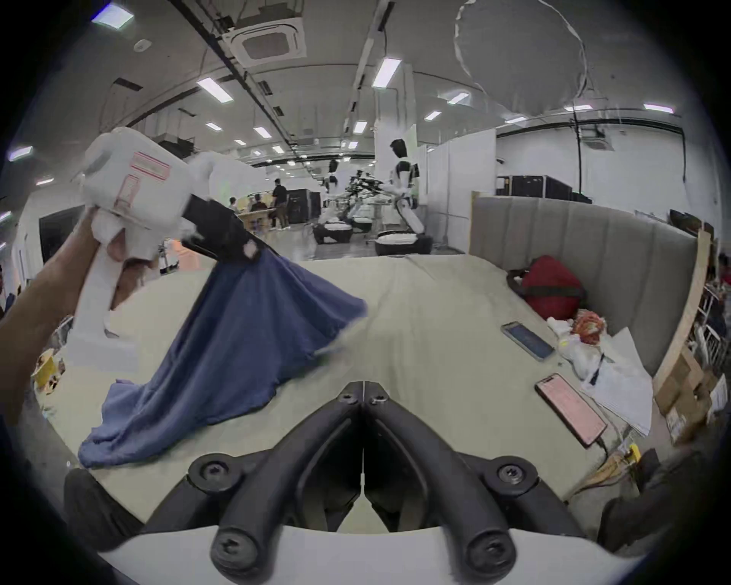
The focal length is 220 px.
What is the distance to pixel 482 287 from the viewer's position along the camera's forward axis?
0.70m

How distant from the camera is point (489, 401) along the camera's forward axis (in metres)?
0.28

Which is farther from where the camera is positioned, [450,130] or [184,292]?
[450,130]

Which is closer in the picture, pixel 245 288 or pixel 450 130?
pixel 245 288

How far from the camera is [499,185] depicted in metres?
3.68

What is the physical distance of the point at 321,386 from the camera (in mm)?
332

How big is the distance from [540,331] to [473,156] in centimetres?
285.6

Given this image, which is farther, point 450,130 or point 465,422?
point 450,130

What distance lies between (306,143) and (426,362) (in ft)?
29.48

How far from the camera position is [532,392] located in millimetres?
280

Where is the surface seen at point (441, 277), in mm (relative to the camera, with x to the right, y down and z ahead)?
(297, -60, 812)

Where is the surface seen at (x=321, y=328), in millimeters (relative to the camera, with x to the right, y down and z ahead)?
(-71, 58, 343)

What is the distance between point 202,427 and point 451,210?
11.796 feet

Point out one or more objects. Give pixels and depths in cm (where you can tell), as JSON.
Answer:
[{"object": "red bag", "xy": [552, 287], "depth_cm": 47.4}, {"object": "grey panel", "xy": [594, 240]}]

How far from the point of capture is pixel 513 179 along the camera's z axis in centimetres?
324.4

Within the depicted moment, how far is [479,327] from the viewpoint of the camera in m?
0.48

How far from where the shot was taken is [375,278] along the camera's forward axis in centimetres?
81.9

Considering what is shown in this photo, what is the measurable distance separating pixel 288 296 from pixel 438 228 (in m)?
3.67
